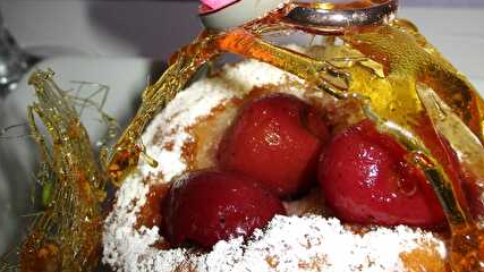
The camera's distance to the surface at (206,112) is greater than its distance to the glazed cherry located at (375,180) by 3.7 cm.
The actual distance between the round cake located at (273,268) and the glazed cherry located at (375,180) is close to 2.5 cm.
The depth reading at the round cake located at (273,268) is 18.6 cm.
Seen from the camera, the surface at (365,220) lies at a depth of 19.1 cm.
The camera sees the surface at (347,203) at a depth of 19.0 cm.
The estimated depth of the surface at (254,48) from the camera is 18.3 cm.
